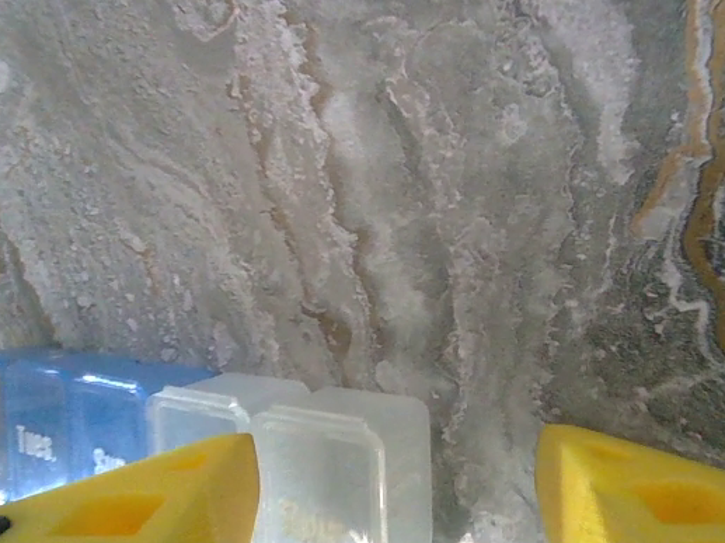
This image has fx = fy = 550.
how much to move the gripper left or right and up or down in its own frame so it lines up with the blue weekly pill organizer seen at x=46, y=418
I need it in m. left by 0.086 m, down by 0.024 m
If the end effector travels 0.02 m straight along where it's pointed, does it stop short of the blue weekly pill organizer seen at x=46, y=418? yes
